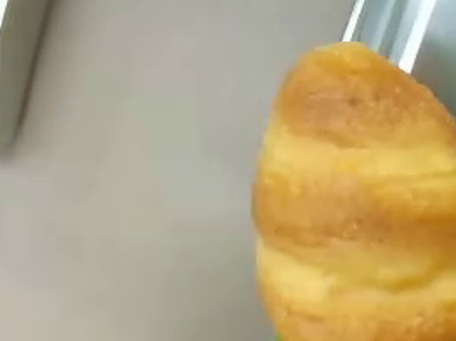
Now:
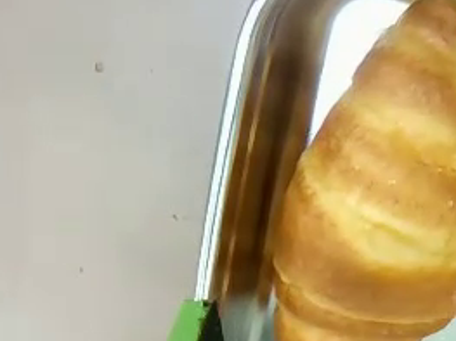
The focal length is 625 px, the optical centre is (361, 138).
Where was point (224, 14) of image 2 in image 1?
out of view
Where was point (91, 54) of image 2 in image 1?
out of view
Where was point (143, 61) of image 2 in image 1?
out of view
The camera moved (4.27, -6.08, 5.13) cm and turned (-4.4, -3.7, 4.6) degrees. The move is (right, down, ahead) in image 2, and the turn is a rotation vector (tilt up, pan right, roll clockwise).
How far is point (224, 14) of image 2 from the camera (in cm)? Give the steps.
Match in image 1: out of view, so can't triangulate
Depth by eye ≈ 20.2 cm
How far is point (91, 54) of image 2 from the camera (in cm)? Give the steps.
Match in image 1: out of view, so can't triangulate
Depth by eye ≈ 21.0 cm
